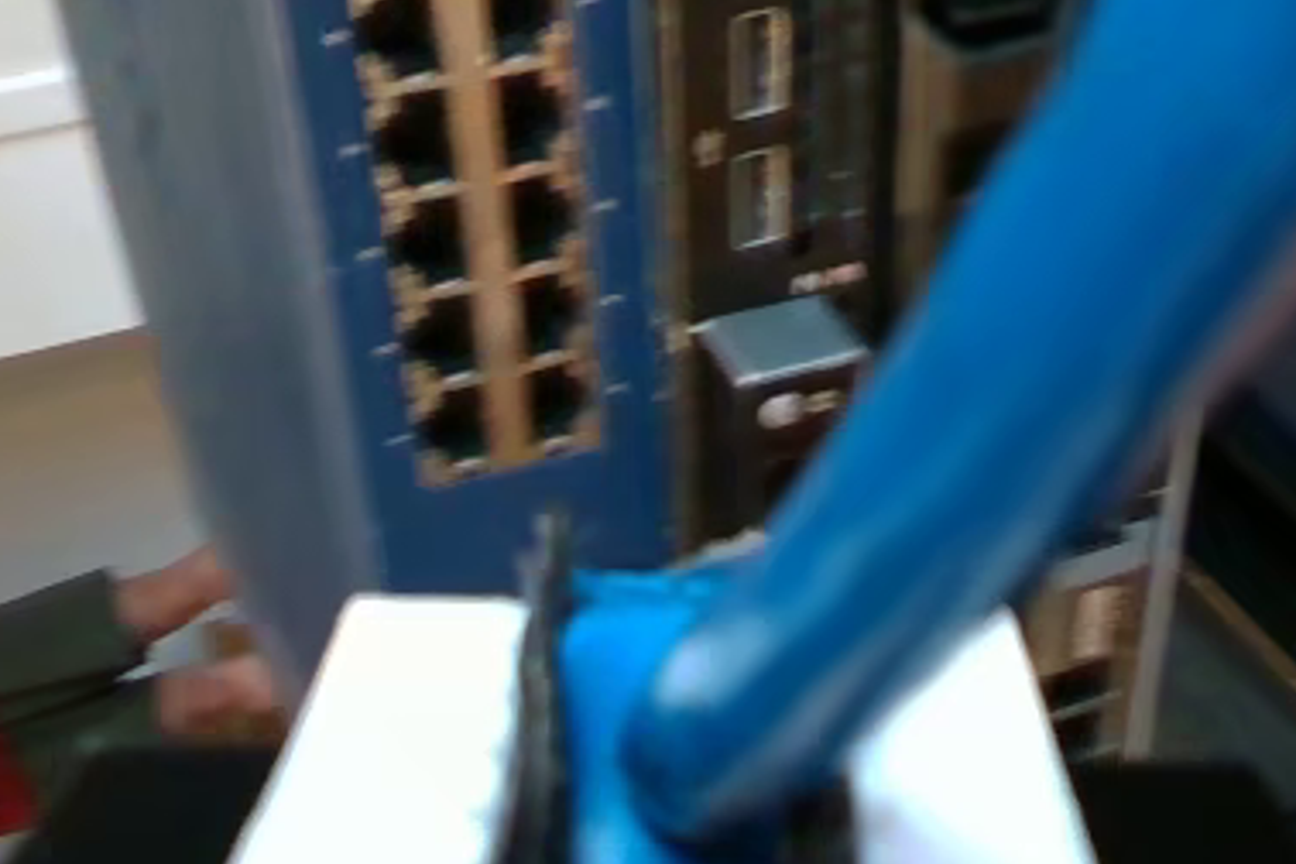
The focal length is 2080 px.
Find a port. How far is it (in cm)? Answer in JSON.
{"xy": [759, 46], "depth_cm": 25.7}
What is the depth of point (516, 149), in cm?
25.7
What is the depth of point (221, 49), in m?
0.271
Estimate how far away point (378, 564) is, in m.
0.286
